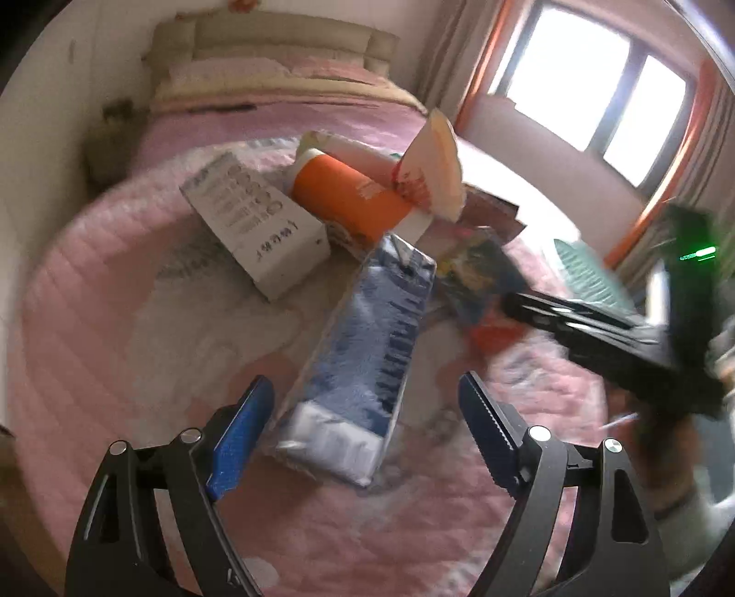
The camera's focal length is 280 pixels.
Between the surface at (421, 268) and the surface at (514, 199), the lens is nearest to the surface at (421, 268).
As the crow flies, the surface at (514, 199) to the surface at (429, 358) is 43.2 in.
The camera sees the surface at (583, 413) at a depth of 7.4 in.
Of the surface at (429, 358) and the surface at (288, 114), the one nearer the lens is the surface at (429, 358).
